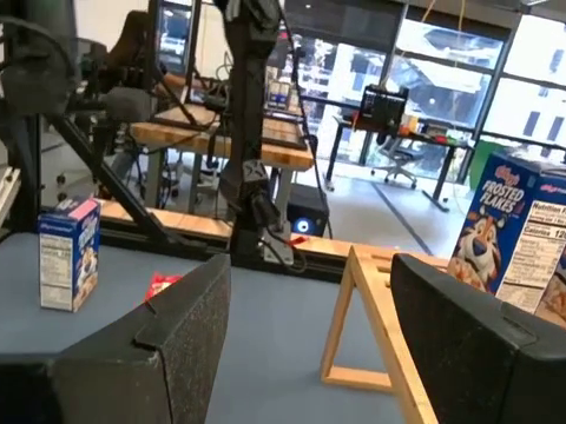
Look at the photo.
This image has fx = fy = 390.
Q: What width must the gripper clear to close on the blue cereal box seen at column 67, row 225?
A) 13.2 cm B) 6.9 cm
A: B) 6.9 cm
Q: What is the longest measurement of the blue cereal box seen at column 67, row 225?
A) 2.9 cm B) 1.3 cm C) 13.3 cm D) 6.2 cm
A: C) 13.3 cm
